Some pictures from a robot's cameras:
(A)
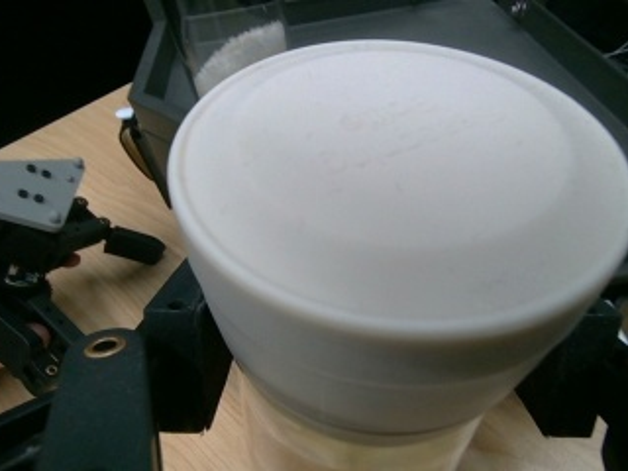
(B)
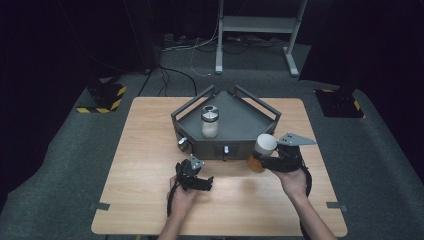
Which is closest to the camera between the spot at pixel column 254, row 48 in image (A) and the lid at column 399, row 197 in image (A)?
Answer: the lid at column 399, row 197 in image (A)
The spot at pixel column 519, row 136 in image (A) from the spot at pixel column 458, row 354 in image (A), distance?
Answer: 3 cm
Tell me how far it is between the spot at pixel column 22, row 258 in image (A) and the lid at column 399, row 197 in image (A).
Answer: 24 cm
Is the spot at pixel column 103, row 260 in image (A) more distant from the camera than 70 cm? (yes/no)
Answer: no
